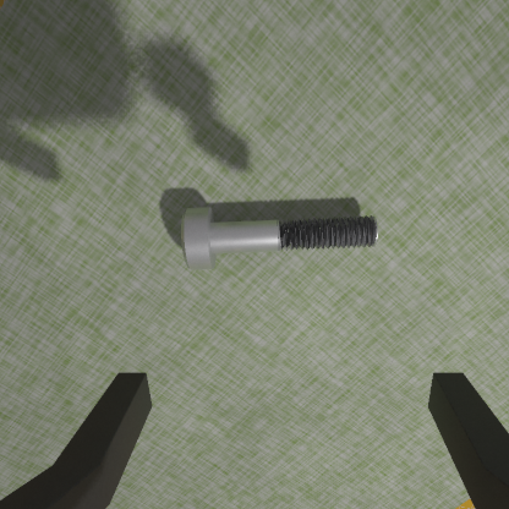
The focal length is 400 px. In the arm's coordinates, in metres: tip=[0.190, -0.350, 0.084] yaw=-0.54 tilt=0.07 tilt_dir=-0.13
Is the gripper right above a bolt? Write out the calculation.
Bolt: at (267, 235)
Spot straight below the gripper: (273, 251)
Gap right in the image ≈ -0.003 m
Gap up in the image ≈ 0.015 m
Image right, in the arm's axes = (cos(yaw), sin(yaw)) = (cos(-0.54), sin(-0.54)) = (0.858, -0.514)
Image up, in the arm's axes = (-sin(yaw), cos(yaw)) = (0.514, 0.858)
Move = gap right × image right + gap up × image up = -0.003 × (0.858, -0.514) + 0.015 × (0.514, 0.858) = (0.005, 0.014) m
Goal = tip + move = (0.190, -0.350) + (0.005, 0.014) = (0.195, -0.336) m
Distance to move = √(0.005² + 0.014²) = 0.015 m
Lined up (within 0.02 m)? 0.015 < 0.02, so yes
